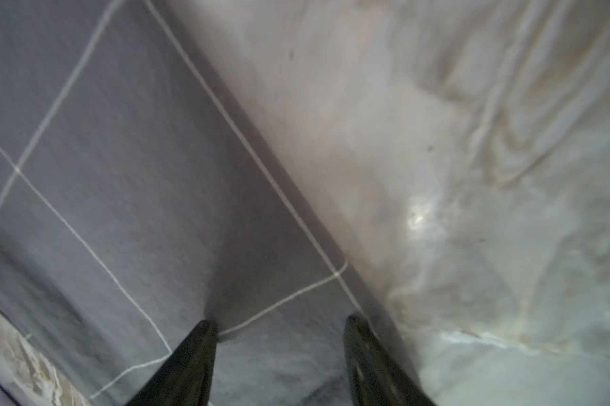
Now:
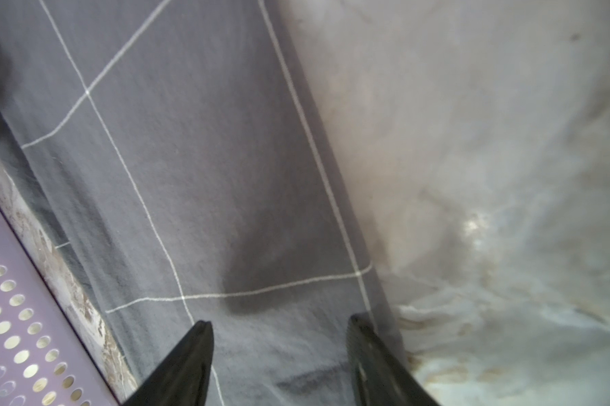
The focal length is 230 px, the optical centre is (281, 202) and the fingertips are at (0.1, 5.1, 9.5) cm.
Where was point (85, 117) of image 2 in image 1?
[21, 195]
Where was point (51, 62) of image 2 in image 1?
out of view
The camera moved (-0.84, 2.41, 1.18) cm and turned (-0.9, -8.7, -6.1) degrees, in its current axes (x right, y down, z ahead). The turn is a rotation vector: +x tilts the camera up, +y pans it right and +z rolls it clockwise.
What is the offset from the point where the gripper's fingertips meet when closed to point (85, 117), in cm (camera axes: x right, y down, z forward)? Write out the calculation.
Same point in image 1: (21, 195)
Lens distortion: small, but non-square pixels can throw off triangulation
Estimated depth ≈ 10.4 cm
Right of the camera ≈ -8.9 cm
Down from the camera ≈ -3.6 cm
Offset = (right, down, depth) − fingertips = (-8.9, -3.6, 10.4) − (0.1, 5.1, 9.5) = (-9.0, -8.7, 0.9) cm
Between the fingers? no
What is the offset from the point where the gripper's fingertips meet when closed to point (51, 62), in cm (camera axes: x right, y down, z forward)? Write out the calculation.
Same point in image 1: out of view, so can't triangulate
Estimated depth ≈ 10.1 cm
Right of the camera ≈ -10.1 cm
Down from the camera ≈ -5.7 cm
Offset = (right, down, depth) − fingertips = (-10.1, -5.7, 10.1) − (0.1, 5.1, 9.5) = (-10.2, -10.8, 0.6) cm
Between the fingers? no
